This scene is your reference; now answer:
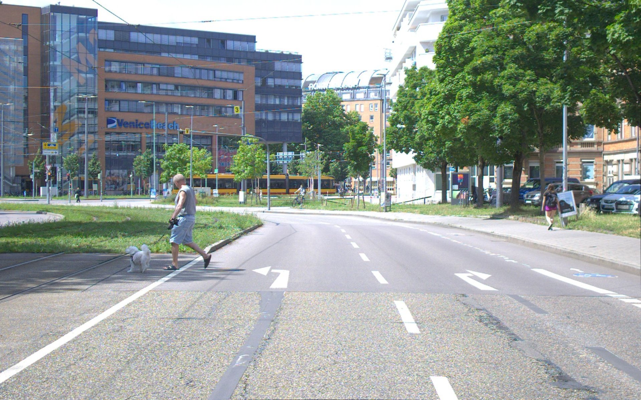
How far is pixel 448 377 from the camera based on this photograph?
9231mm

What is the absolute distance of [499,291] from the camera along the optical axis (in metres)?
16.9

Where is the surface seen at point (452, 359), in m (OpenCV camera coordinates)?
(1.21, 1.47, 10.32)

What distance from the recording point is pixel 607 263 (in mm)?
24469

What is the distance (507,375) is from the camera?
375 inches

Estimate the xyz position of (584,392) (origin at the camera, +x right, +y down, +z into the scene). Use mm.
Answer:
(2046, 1504, 8807)

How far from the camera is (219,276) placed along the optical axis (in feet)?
61.4

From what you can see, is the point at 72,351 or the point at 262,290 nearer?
the point at 72,351

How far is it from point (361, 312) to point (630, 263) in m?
10.6

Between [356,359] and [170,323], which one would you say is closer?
[356,359]

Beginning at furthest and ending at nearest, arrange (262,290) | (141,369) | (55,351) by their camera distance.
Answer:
(262,290) → (55,351) → (141,369)

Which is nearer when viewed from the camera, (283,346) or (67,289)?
(283,346)

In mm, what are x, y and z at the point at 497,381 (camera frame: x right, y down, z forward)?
(1456, 1498, 9278)

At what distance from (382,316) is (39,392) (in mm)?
5550

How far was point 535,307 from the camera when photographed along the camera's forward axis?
47.8ft

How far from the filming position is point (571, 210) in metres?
40.6

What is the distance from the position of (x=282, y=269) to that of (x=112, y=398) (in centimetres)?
1257

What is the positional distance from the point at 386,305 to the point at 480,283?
4.08 metres

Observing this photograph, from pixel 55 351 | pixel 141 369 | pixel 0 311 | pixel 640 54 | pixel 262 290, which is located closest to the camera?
pixel 141 369

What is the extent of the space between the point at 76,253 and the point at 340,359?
1505 cm

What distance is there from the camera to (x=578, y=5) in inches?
1082

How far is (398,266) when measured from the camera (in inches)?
861

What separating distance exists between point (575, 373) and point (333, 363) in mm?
2057
